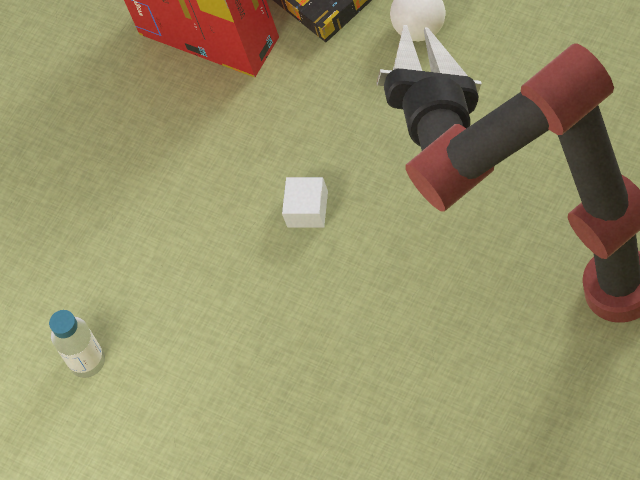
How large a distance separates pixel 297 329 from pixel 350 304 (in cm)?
6.8

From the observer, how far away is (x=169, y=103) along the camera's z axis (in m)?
2.849

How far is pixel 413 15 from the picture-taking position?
9.098 feet

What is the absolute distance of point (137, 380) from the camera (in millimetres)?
2681

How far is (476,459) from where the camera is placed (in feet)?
8.405

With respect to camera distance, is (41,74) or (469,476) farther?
(41,74)

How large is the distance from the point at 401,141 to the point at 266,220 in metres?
0.189

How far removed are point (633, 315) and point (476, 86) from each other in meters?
0.321

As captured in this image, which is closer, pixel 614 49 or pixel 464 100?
pixel 464 100

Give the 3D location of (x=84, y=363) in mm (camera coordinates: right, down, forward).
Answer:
(-273, 143, 2662)

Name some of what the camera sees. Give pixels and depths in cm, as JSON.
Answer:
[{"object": "block", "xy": [305, 202], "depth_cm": 270.9}, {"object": "bottle", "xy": [76, 344], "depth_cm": 262.5}]

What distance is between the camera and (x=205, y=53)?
285.3cm

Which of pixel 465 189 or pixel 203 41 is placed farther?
pixel 203 41

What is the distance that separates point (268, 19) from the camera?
110.92 inches

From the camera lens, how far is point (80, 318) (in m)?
2.644

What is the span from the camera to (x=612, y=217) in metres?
2.428

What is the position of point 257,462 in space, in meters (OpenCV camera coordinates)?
(-0.071, 0.252, 2.606)

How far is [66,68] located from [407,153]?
0.462 m
